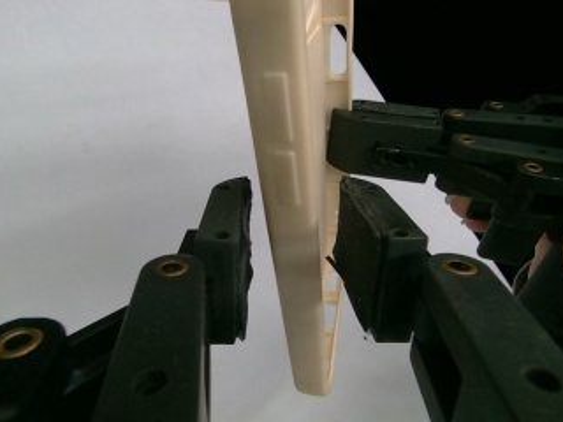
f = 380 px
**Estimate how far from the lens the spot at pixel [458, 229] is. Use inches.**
Approx. 19.9 inches

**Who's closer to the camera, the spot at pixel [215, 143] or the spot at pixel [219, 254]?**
The spot at pixel [219, 254]

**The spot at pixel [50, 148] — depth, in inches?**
Approx. 9.5 inches

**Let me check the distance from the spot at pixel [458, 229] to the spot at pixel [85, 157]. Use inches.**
Approx. 17.6 inches

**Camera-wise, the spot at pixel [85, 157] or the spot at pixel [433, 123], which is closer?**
The spot at pixel [433, 123]

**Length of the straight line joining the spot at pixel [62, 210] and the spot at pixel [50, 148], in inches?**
Approx. 1.7 inches

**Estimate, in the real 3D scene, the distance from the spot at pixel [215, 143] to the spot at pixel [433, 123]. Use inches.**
Approx. 8.6 inches

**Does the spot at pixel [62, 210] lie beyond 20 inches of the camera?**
No

